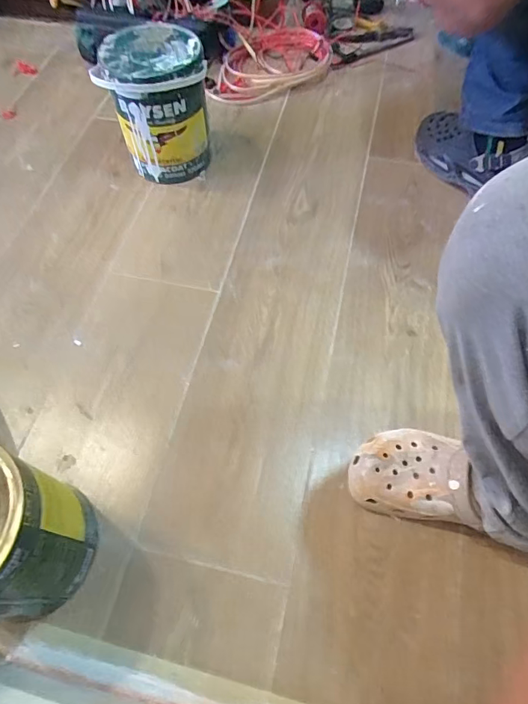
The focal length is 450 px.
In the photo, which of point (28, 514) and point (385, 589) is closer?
point (28, 514)

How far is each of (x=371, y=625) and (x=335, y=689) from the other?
3.05 inches

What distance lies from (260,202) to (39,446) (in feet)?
1.826

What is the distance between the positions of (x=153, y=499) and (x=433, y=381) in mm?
435

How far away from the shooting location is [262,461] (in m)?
0.619

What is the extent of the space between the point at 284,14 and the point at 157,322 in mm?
907

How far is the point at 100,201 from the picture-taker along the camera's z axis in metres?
0.865

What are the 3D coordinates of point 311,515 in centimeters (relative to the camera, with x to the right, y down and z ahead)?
(6.3, 21.4, 58.8)

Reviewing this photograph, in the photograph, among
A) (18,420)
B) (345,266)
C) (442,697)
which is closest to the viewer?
(442,697)

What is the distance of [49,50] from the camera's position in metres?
1.158

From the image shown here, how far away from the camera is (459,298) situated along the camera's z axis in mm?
268

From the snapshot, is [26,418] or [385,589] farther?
[26,418]

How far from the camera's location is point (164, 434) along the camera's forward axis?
0.637 m

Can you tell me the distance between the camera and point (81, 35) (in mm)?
1043

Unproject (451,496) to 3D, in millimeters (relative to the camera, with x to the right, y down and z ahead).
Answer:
(220, 170, 526)

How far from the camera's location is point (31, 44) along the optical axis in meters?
1.180

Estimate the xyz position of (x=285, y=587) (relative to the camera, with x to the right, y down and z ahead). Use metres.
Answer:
(0.026, 0.288, 0.548)

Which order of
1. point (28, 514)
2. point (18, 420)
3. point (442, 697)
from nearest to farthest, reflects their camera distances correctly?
1. point (28, 514)
2. point (442, 697)
3. point (18, 420)

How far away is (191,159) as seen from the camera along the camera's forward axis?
0.862 metres

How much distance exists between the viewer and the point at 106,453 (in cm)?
63.1

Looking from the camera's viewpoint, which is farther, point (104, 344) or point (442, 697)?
point (104, 344)

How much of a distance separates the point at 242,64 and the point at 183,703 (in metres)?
1.190

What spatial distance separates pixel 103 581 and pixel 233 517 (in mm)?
175
